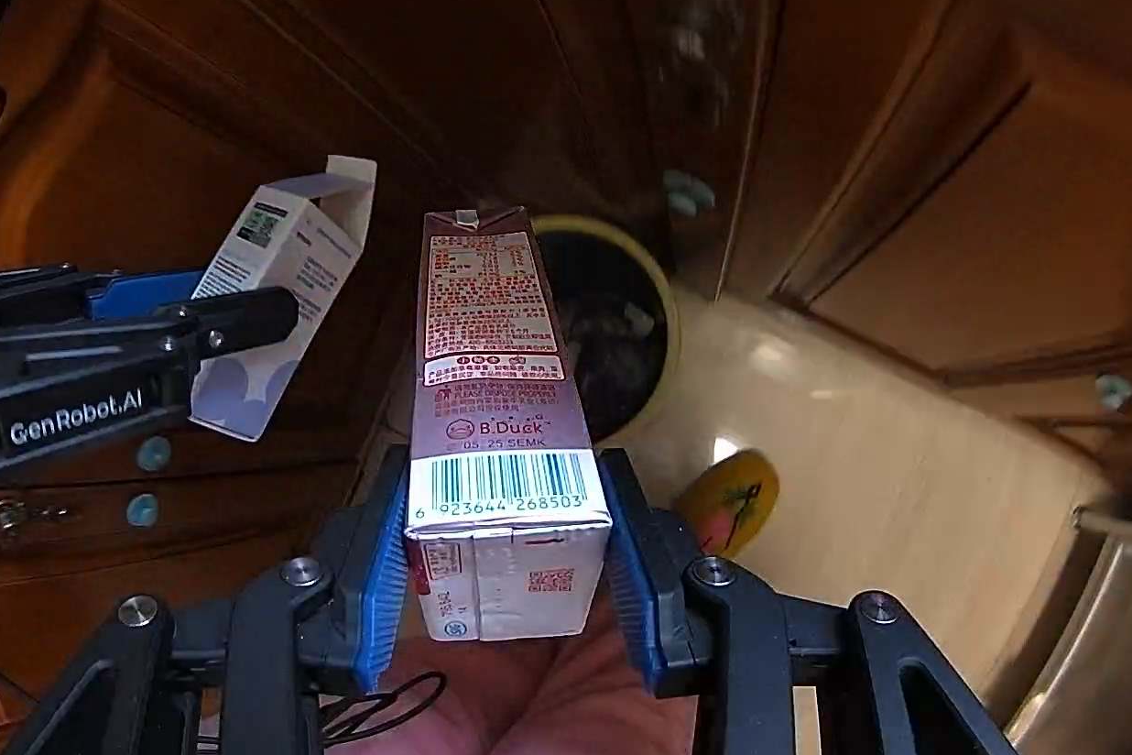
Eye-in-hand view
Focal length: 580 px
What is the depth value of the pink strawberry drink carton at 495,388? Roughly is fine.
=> 5 inches.
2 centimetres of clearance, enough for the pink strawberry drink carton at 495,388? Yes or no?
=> No.
